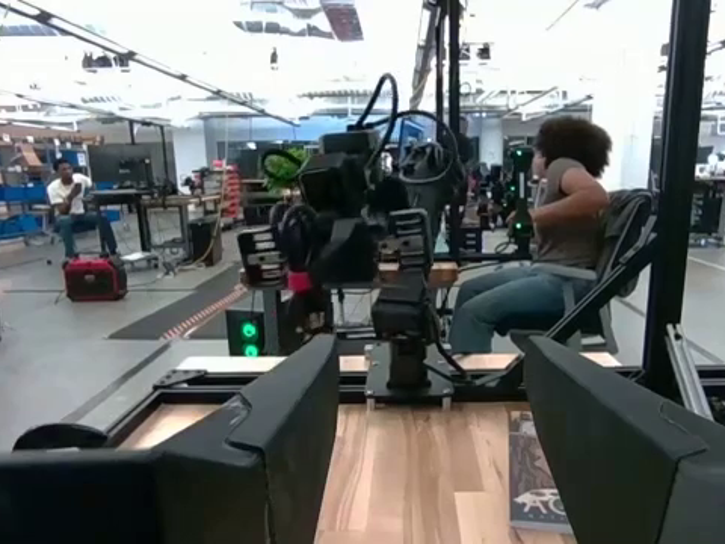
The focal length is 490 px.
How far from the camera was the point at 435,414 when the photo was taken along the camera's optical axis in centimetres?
65.7

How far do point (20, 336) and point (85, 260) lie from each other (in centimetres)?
96.2

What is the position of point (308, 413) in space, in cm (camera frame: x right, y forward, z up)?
(-0.8, 7.6, -2.2)

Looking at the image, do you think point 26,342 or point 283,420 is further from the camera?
point 26,342

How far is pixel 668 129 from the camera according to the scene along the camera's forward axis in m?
0.60

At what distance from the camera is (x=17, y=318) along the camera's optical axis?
13.544 feet

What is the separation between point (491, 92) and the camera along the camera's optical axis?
4.83 meters

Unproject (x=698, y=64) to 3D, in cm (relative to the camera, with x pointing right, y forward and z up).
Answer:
(42.1, 57.8, 26.1)

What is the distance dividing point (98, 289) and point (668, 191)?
476.2 centimetres

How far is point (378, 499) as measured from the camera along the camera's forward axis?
0.50 m

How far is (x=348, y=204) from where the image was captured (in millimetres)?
450

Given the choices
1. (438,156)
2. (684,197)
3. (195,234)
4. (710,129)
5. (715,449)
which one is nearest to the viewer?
(715,449)

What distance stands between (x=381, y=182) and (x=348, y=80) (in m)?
5.03

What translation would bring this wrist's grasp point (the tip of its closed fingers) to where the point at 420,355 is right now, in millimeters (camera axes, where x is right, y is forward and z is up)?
(65, 587, -100)

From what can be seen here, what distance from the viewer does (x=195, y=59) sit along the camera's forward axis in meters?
5.25

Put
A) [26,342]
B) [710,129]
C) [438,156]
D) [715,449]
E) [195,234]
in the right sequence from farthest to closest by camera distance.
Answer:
[195,234] → [710,129] → [26,342] → [438,156] → [715,449]

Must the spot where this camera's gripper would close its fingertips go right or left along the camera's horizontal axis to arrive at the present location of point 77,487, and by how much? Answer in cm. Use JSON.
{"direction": "left", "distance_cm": 3.9}

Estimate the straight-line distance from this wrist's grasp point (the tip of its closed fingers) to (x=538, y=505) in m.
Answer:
0.44

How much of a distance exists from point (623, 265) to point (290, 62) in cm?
510.5

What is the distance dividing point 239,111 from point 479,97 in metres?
2.57

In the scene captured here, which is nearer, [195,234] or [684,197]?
[684,197]

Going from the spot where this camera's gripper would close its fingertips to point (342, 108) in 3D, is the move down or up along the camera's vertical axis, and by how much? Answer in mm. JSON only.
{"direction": "up", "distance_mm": 1757}

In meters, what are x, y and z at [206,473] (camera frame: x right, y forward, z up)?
(-0.014, 0.046, -0.019)

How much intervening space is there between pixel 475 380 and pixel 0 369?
3371mm

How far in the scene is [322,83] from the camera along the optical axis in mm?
5161

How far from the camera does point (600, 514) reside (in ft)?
0.23

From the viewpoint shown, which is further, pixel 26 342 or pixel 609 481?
pixel 26 342
